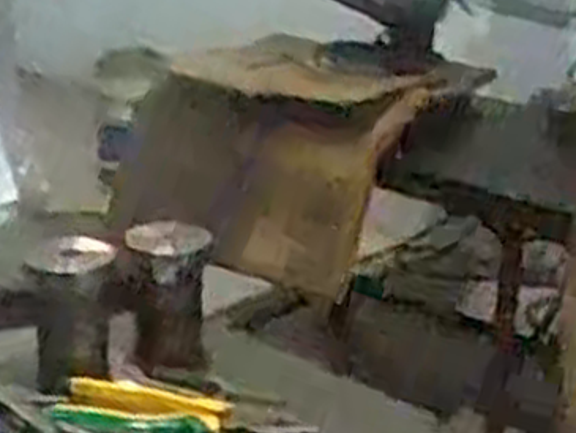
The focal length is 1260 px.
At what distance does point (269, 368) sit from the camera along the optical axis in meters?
0.993

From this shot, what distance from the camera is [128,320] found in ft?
3.194

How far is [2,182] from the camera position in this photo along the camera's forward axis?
100.5 centimetres

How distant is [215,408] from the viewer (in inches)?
36.04

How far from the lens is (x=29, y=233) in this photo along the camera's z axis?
101.3 cm

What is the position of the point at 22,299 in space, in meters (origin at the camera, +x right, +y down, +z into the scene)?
(-0.210, 0.066, 1.010)

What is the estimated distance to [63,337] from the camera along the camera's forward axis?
1.006 m

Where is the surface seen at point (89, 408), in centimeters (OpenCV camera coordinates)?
(-14.2, 13.7, 91.0)

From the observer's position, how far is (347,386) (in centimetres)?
98.5

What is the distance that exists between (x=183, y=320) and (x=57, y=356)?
0.114m

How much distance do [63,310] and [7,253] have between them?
0.220 feet

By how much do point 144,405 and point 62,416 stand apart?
2.27 inches

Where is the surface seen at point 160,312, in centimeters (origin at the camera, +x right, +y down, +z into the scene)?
(-9.7, 7.3, 96.9)

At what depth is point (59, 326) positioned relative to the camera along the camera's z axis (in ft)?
3.291

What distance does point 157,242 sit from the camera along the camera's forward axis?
977mm
